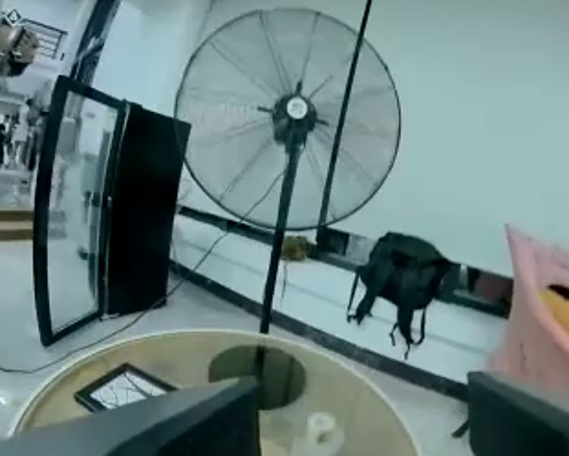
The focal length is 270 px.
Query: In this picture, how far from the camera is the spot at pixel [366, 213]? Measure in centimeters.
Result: Around 155.2 cm
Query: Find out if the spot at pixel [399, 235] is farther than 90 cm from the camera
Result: Yes
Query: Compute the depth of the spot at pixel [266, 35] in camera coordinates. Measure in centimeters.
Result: Around 88.0 cm
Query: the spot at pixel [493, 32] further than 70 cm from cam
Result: Yes
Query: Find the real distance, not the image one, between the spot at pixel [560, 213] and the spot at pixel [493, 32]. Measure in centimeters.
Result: Around 109.6 cm
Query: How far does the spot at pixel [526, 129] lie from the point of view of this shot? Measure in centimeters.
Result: Around 100.7 cm
